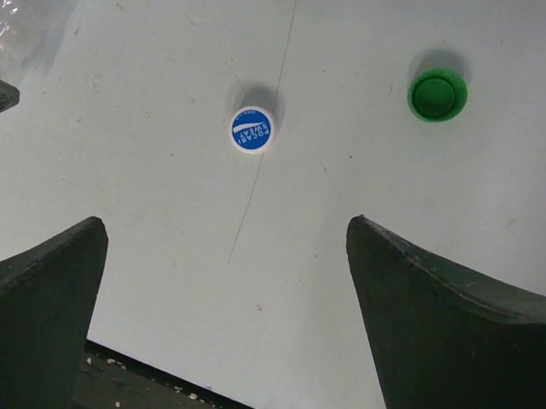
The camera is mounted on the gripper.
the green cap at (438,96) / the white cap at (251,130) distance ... 11.1 cm
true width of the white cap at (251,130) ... 2.5 cm
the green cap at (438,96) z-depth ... 24.2 cm
